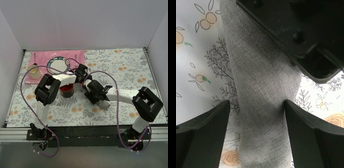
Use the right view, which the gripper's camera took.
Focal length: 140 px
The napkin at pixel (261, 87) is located 3.2 centimetres from the end effector's fingertips.
